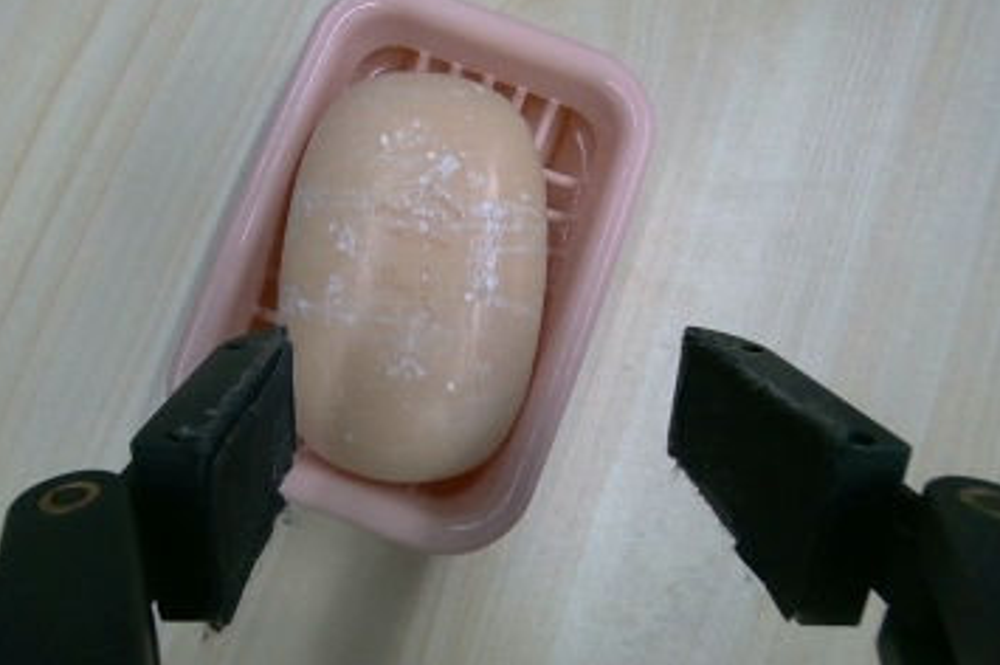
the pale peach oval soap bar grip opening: 6 centimeters
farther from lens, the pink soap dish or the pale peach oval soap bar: the pink soap dish
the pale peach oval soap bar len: 9 centimeters
